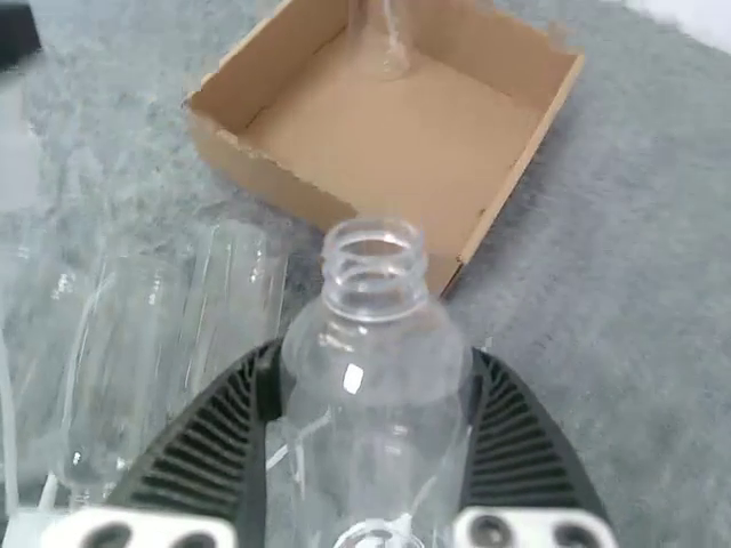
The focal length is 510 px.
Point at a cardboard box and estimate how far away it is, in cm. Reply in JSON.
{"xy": [430, 147], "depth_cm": 32.7}
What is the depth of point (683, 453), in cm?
25.6
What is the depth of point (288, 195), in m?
0.28
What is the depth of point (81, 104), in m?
0.32
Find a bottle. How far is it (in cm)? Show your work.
Pixel: (377, 359)
Opposite edges: (282, 383), (465, 383)
Size in the image = 465 - 282 = 183 px
Physical size ≈ 4.1 cm
Distance from the camera = focal length * physical size / size in the image = 510 * 4.1 / 183 = 11.4 cm
